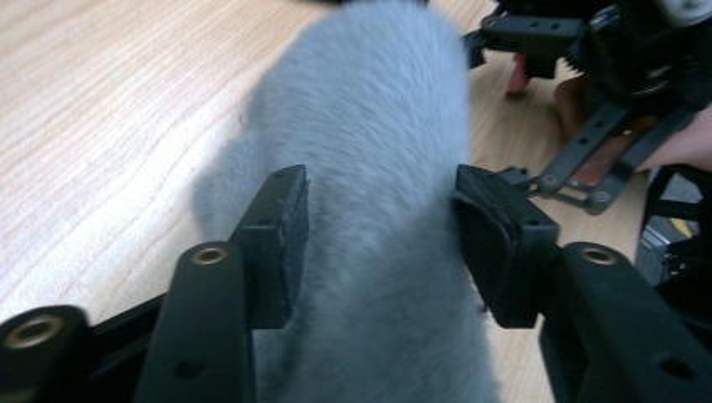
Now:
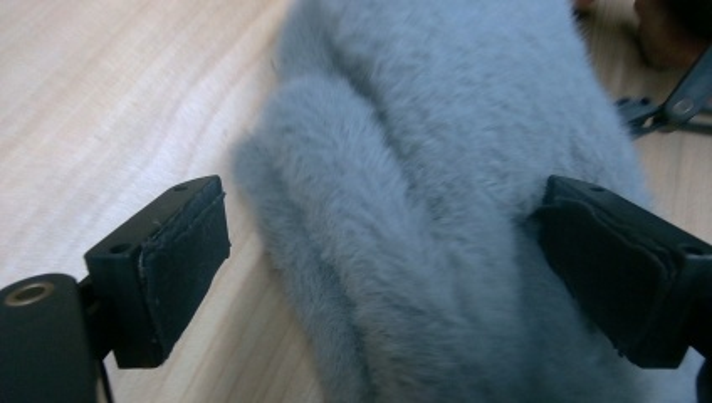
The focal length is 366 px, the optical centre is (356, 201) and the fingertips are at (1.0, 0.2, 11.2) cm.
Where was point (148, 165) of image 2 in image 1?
[124, 188]
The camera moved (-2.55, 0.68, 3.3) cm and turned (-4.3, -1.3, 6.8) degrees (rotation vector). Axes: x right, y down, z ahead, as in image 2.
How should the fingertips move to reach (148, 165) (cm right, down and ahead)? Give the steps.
Same point in image 1: (124, 188)
Lens distortion: small
With the camera's turn undone = (124, 188) rotated by (4.3, 1.3, -6.8) degrees = (133, 188)
Parallax in y = 188 - 165 = 23 px
Pixels from centre = 188 - 201 = -13 px
Depth = (focal length * move down - pixels from centre * move ahead) / parallax = (366 * 0.68 - (-13) * 3.3) / 23 = (248.88 - (-42.9)) / 23 = 291.78 / 23 = 12.7 cm
Right of the camera = (x - centre x) * depth / focal length = (148 - 356) * 12.7 / 366 = -7.2 cm
Down from the camera = (y - centre y) * depth / focal length = (165 - 201) * 12.7 / 366 = -1.2 cm
From the fingertips = (right, down, depth) - fingertips = (-7.2, -1.2, 12.7) - (1.0, 0.2, 11.2) = (-8.2, -1.4, 1.5) cm
Between the fingers? no
